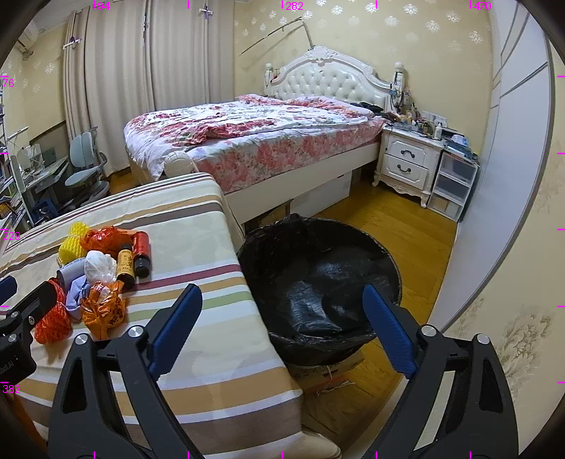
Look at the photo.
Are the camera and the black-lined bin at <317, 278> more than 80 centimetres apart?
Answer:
No
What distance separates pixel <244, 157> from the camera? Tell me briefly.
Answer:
About 81.8 centimetres.
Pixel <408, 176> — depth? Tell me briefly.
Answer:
Estimated at 154.2 centimetres.
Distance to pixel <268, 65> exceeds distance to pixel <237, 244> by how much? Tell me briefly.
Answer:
Estimated 195.9 centimetres.
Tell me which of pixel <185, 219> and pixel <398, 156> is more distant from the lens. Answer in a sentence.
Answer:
That would be pixel <398, 156>.
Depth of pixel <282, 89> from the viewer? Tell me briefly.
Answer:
Roughly 246.5 centimetres from the viewpoint.
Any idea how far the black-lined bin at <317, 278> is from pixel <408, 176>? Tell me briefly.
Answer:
Roughly 155.6 centimetres.
